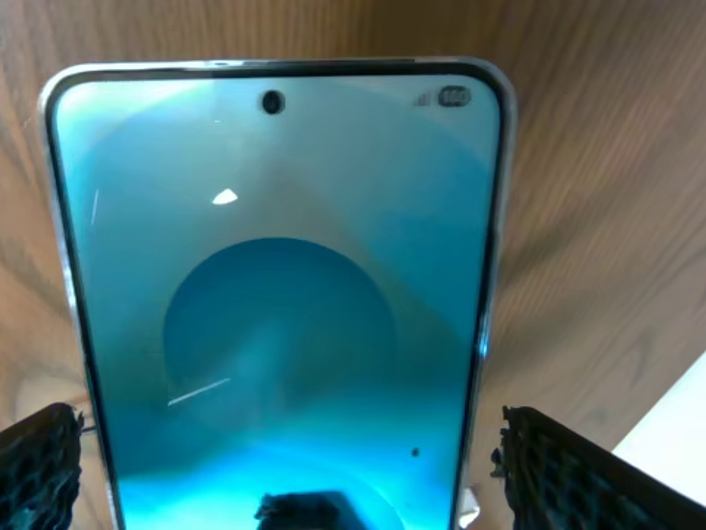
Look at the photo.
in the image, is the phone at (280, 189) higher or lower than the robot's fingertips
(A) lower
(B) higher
(B) higher

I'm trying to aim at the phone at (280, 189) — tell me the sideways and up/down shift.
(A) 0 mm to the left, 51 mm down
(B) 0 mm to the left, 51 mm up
(B) 0 mm to the left, 51 mm up

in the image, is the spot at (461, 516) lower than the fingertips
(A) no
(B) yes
(B) yes

